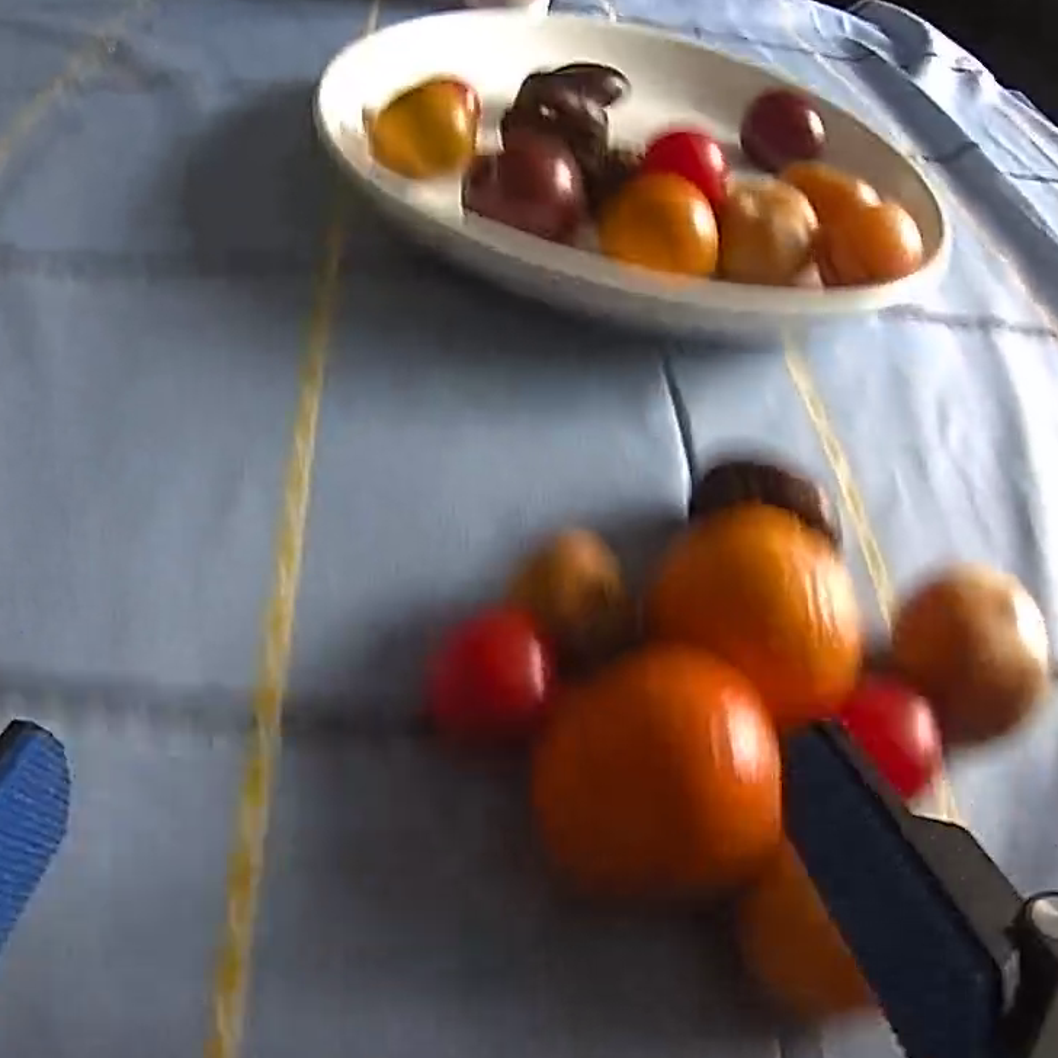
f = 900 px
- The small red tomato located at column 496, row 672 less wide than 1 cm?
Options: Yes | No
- No
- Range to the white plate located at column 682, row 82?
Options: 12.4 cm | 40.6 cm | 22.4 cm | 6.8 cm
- 40.6 cm
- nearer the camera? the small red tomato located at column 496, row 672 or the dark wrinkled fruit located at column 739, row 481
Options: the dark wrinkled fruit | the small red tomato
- the small red tomato
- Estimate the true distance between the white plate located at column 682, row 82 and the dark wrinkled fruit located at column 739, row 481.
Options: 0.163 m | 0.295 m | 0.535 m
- 0.295 m
